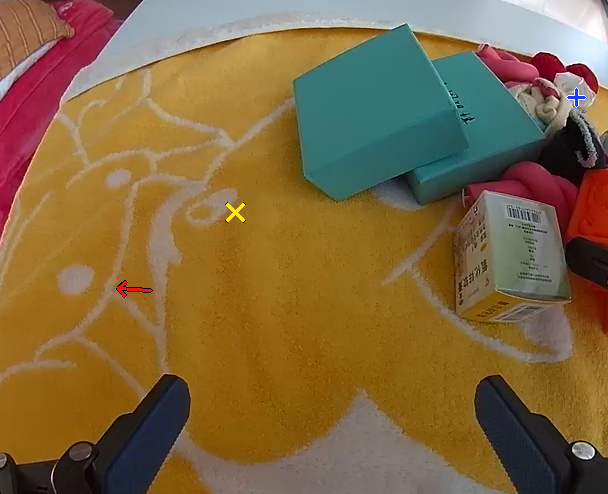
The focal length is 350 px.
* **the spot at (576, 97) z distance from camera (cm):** 19
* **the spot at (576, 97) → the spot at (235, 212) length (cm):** 27
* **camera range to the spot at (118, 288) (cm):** 17
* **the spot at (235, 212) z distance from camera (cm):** 19
